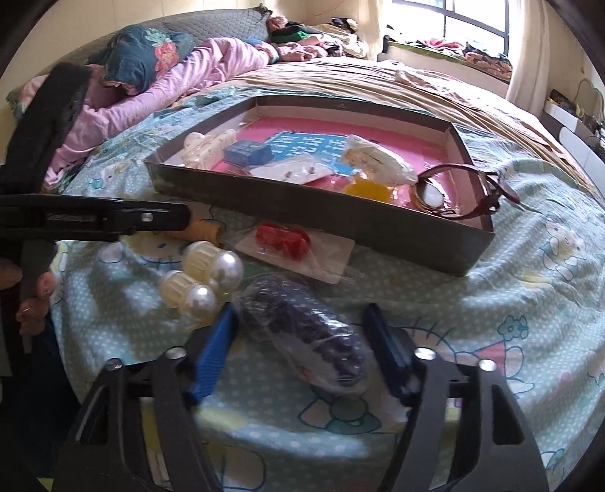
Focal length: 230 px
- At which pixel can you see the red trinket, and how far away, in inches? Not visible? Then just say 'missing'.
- column 287, row 242, 5.1 in
